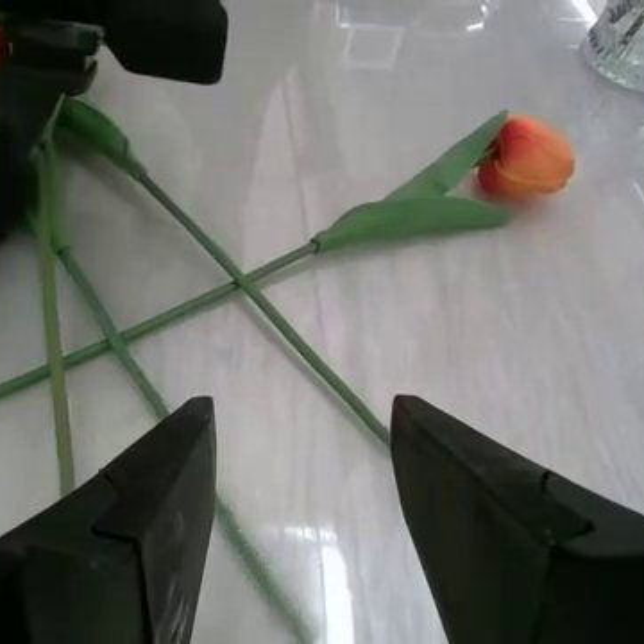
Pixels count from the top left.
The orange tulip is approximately 4.0 cm in width.
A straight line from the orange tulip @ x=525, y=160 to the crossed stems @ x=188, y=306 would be 17.2 cm long.
